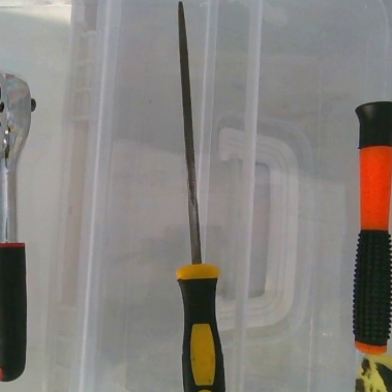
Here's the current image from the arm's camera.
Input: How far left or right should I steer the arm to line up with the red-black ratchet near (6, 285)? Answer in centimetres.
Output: 6.9 cm left, roughly.
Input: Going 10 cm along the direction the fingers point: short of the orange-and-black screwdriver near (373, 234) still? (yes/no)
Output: No.
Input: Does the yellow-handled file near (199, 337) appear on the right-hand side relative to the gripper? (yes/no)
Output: Yes.
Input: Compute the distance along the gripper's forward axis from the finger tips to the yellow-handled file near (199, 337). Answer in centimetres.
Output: Something like 5.1 cm.
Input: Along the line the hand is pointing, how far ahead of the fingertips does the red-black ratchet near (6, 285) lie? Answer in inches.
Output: Still 3.7 in.
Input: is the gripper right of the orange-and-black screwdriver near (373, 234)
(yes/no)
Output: No.
